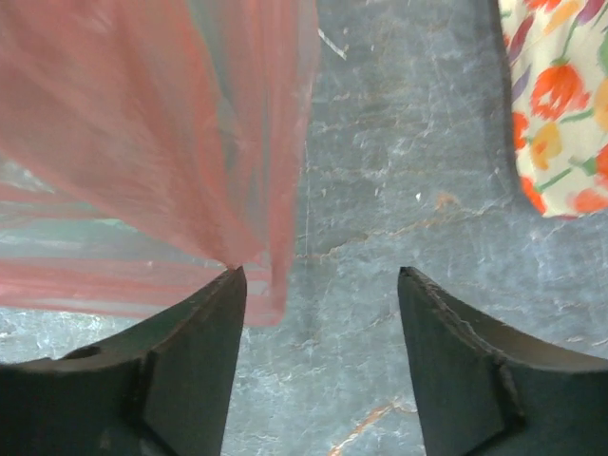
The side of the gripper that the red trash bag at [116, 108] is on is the left.
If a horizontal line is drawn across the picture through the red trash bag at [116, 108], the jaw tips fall below it.
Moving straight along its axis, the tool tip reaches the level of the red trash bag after 152 mm.
